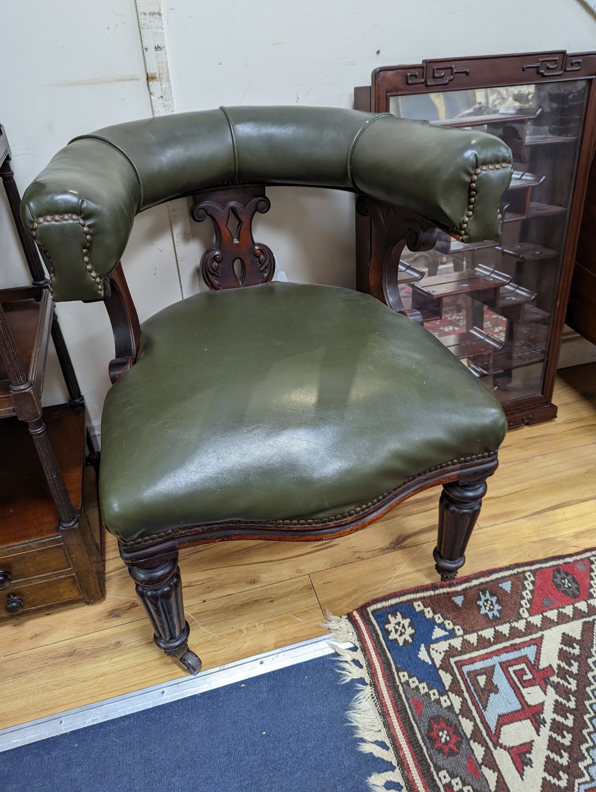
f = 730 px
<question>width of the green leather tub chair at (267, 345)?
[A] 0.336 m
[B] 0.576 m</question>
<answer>B</answer>
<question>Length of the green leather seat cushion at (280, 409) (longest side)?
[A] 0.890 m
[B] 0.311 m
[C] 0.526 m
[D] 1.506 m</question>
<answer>C</answer>
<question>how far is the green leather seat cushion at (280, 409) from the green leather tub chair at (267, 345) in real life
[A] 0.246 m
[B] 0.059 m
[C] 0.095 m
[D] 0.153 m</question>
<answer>D</answer>
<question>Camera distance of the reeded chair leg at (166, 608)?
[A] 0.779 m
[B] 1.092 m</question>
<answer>B</answer>
